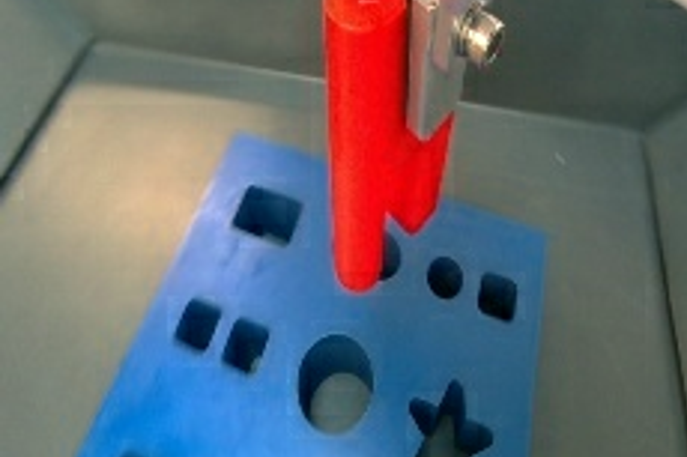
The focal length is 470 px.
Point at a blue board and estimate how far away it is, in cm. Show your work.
Location: (222, 431)
Edge pixels: (132, 345), (534, 380)
Span in pixels = sqrt((534 - 132)**2 + (380 - 345)**2) = 404 px
True span ~ 23.4 cm
Depth = focal length * true span / span in pixels = 470 * 23.4 / 404 = 27.2 cm
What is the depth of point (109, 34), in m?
0.469
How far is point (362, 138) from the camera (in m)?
0.134
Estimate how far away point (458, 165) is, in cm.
39.4
